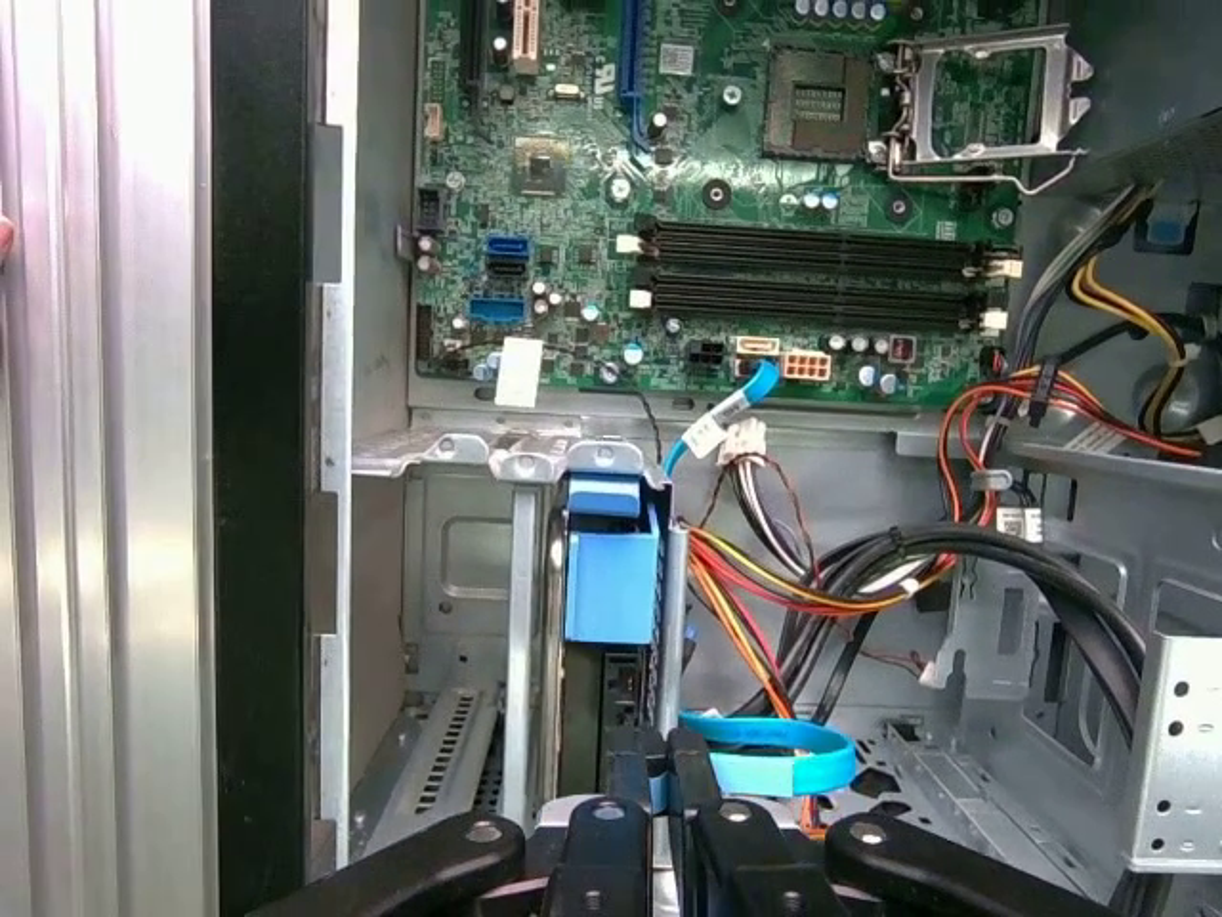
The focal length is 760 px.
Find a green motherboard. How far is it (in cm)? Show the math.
Position in the image: (652, 191)
Edge pixels: (417, 183), (1017, 205)
Apparent size = √((1017 - 417)² + (205 - 183)²) = 600 px
Actual size ≈ 24.7 cm
Distance = focal length · actual size / apparent size = 760 · 24.7 / 600 = 31.3 cm
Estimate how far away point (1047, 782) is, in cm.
27.6
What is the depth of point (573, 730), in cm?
18.9
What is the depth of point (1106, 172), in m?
0.29
